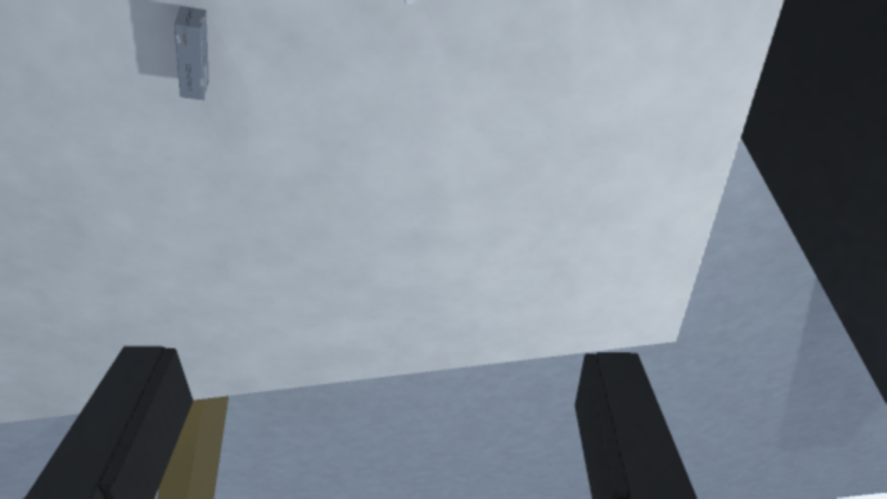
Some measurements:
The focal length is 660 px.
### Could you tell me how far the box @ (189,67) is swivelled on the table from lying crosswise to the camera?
77°

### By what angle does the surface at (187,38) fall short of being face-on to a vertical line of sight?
0°

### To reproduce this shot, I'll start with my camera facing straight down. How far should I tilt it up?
51°

